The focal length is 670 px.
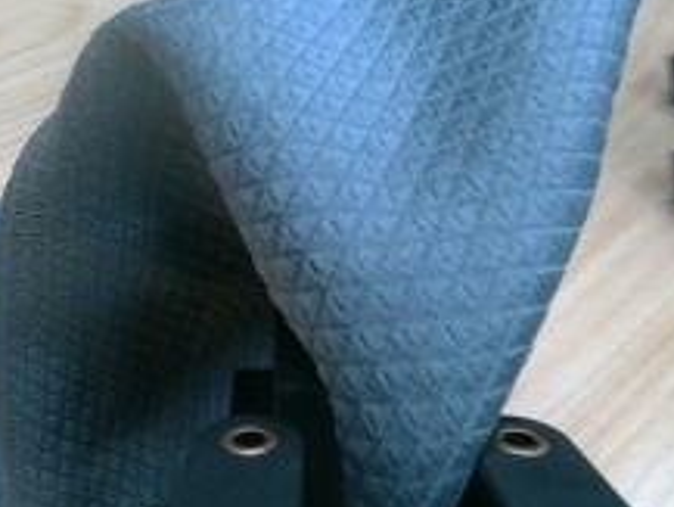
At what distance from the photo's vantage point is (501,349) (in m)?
0.071

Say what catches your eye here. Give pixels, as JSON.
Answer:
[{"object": "grey cloth", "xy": [349, 188]}]

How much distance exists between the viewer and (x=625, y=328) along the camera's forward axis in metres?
0.210

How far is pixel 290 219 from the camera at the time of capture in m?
0.071

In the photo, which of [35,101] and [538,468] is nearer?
[538,468]

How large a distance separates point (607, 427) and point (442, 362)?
0.134 m

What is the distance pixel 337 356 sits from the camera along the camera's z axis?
70 millimetres

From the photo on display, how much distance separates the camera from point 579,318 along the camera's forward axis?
0.206m

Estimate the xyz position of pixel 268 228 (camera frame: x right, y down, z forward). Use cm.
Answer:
(-0.7, -0.3, 7.2)

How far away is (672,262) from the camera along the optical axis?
0.237 meters

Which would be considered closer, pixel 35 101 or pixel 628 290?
pixel 35 101

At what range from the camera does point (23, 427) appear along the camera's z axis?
102 millimetres

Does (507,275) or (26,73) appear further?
(26,73)

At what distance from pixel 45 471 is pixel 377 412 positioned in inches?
2.55

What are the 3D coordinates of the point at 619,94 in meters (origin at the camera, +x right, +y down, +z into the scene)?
(0.117, -0.066, 0.297)

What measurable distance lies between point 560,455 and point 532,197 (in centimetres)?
2.8

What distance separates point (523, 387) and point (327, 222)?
12.9cm

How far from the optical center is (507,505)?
6.4 cm
